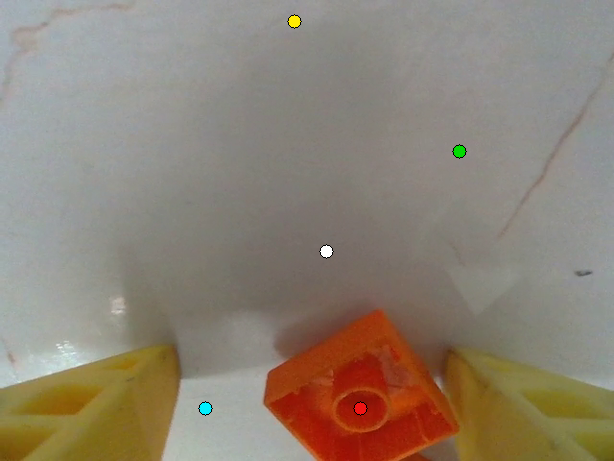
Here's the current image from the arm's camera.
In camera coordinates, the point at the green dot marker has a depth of seven centimetres.
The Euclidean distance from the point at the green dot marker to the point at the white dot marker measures three centimetres.
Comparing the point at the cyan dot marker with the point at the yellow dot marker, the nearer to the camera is the point at the yellow dot marker.
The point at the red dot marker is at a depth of eight centimetres.
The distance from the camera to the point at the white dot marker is eight centimetres.
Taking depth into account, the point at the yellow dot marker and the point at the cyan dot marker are nine centimetres apart.
